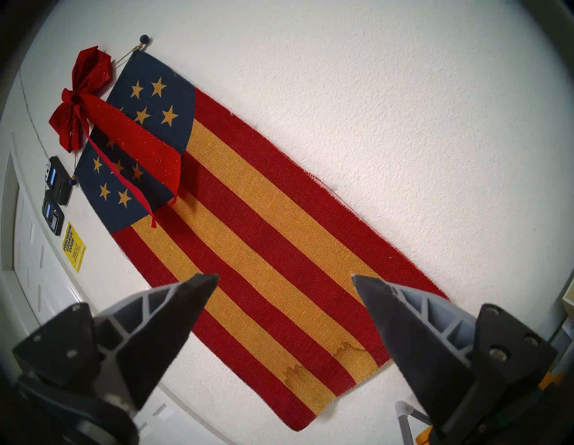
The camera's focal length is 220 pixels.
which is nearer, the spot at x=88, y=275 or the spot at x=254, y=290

the spot at x=254, y=290

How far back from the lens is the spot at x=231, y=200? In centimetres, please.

33.5 cm

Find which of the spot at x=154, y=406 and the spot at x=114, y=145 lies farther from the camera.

the spot at x=154, y=406

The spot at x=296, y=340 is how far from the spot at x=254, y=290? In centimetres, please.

10.5 cm

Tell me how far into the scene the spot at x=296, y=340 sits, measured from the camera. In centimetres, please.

33.7 cm

